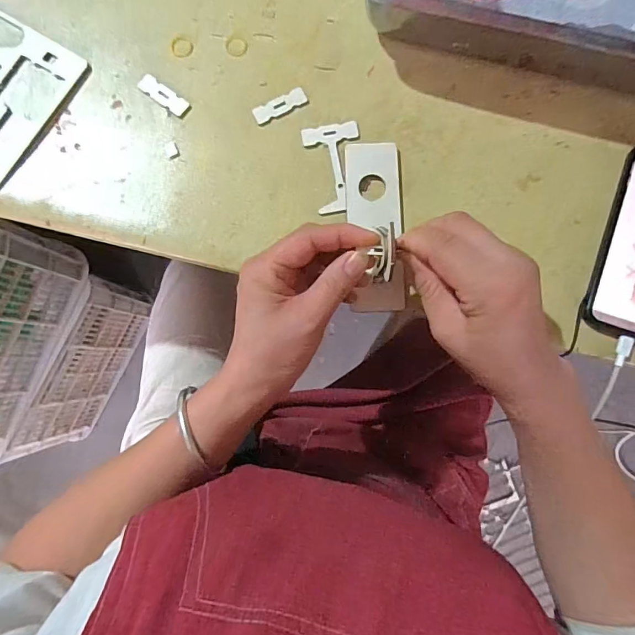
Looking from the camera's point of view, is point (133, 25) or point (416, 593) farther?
point (133, 25)

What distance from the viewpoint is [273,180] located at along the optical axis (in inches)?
14.89

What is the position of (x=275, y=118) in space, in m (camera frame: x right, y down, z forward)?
(-0.037, -0.178, 0.383)

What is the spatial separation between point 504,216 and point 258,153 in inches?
8.78

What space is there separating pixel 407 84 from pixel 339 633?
0.408 metres

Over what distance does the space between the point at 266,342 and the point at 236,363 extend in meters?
0.027

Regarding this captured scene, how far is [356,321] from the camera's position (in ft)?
3.559

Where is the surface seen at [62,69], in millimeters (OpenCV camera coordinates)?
(-232, -225, 390)

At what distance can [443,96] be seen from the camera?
39.0 cm

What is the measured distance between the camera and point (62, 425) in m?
0.960

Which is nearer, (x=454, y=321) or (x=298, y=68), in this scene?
(x=454, y=321)

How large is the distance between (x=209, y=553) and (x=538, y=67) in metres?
0.447

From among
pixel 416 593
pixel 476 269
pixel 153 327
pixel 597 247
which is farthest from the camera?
pixel 153 327

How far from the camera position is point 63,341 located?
0.813 meters

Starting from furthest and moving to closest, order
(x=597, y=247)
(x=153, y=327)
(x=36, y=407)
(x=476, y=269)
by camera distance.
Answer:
(x=36, y=407) → (x=153, y=327) → (x=597, y=247) → (x=476, y=269)

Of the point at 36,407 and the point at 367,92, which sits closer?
the point at 367,92

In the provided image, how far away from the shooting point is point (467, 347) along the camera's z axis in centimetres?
27.8

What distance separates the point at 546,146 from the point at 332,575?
377 mm

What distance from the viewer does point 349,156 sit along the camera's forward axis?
1.221 ft

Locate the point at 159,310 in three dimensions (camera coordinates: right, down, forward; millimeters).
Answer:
(-218, -10, 595)

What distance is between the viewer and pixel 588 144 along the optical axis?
37.8 centimetres

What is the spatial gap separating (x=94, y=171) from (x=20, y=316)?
438 millimetres

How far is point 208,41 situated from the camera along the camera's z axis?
0.393 m
